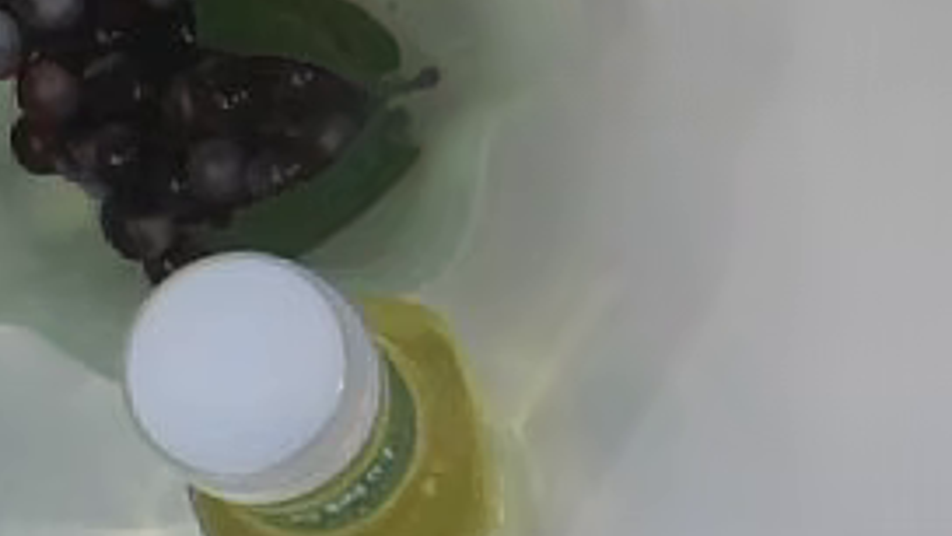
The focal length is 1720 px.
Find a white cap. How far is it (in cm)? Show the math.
Pixel: (257, 366)
Edge pixels: (148, 299), (355, 454)
Apparent span = sqrt((355 - 148)**2 + (454 - 299)**2) = 259 px
Physical span ~ 4.3 cm
Depth = focal length * physical span / apparent span = 1720 * 4.3 / 259 = 28.6 cm
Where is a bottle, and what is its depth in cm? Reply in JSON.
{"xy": [316, 418], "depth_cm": 28.0}
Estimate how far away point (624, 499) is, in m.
0.477
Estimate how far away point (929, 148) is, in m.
0.493
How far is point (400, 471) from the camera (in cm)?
32.8
